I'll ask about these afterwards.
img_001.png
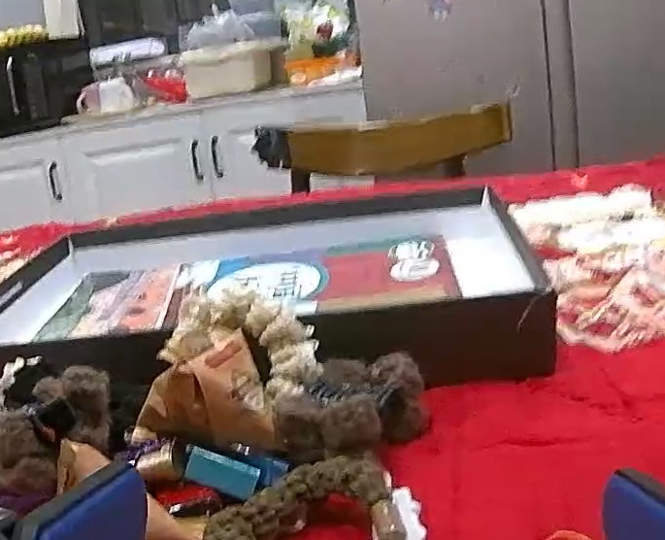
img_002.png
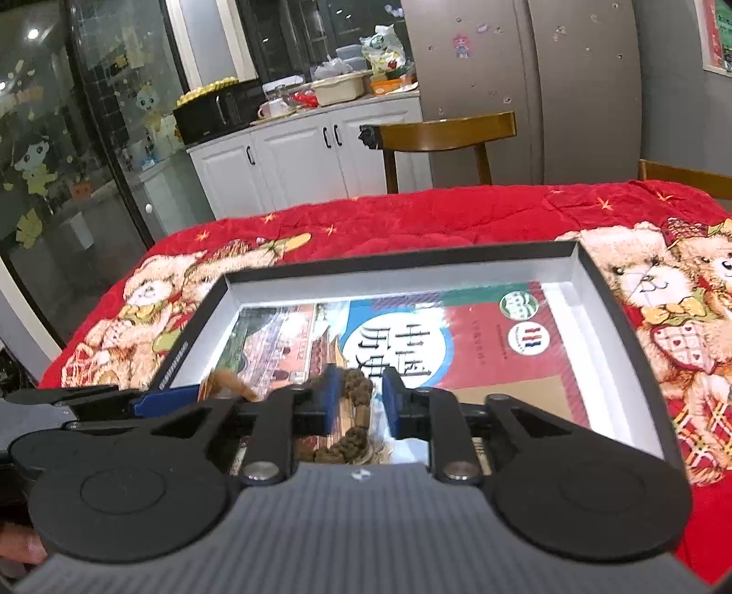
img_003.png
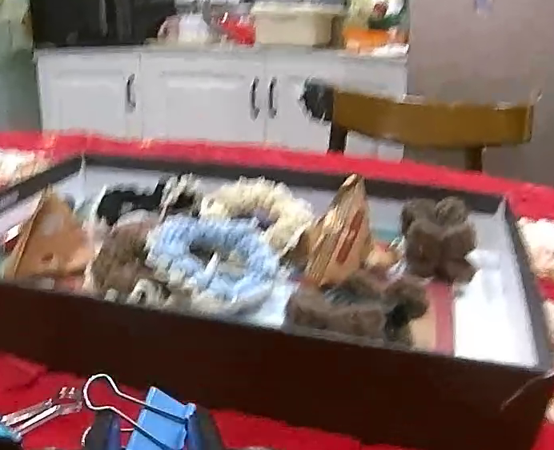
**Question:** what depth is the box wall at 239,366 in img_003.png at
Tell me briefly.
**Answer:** Somewhere near 215 millimeters.

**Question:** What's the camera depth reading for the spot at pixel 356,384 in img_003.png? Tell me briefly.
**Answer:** The spot at pixel 356,384 in img_003.png sits about 204 millimeters away.

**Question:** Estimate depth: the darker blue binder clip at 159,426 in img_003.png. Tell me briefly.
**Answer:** The darker blue binder clip at 159,426 in img_003.png sits about 129 millimeters away.

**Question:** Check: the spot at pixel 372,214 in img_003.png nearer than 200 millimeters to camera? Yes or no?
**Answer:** No.

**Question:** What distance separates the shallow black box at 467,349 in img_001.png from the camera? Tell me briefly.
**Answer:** It's roughly 309 millimeters from the lens.

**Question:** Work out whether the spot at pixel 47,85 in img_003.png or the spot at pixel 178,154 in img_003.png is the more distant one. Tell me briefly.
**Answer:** The spot at pixel 47,85 in img_003.png is the farther one.

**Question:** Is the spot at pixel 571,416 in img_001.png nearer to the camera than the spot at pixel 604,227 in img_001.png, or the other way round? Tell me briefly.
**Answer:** The spot at pixel 571,416 in img_001.png.

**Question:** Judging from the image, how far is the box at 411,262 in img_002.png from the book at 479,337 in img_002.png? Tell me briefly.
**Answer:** 84 millimeters

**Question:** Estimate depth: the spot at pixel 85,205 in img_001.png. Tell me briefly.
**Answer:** Approximately 2029 millimeters.

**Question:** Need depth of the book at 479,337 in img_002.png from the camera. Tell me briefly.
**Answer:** 226 millimeters from the camera.

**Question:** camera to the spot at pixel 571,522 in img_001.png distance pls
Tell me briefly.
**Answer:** 212 millimeters or so.

